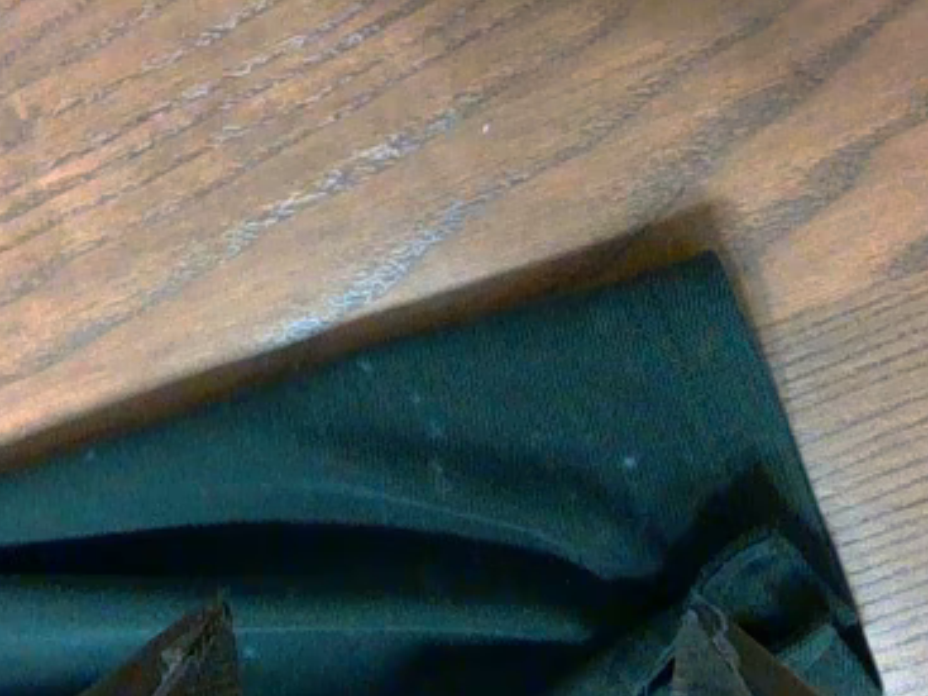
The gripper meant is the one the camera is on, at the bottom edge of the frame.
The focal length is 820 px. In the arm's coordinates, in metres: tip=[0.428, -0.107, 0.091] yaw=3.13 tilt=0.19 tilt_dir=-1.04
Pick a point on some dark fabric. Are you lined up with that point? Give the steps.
Dark fabric: pixel (456, 509)
Spot straight below the gripper: (502, 412)
Error right in the image ≈ -0.010 m
Error up in the image ≈ -0.024 m
Image right, in the arm's axes = (cos(yaw), sin(yaw)) = (cos(3.13), sin(3.13)) = (-1.000, 0.012)
Image up, in the arm's axes = (-sin(yaw), cos(yaw)) = (-0.012, -1.000)
Move = error right × image right + error up × image up = -0.010 × (-1.000, 0.012) + (-0.024) × (-0.012, -1.000) = (0.010, 0.024) m
Goal = tip + move = (0.428, -0.107) + (0.010, 0.024) = (0.438, -0.083) m
Distance to move = √(0.010² + 0.024²) = 0.026 m
Lined up (within 0.02 m)? 0.026 ≥ 0.02, so no
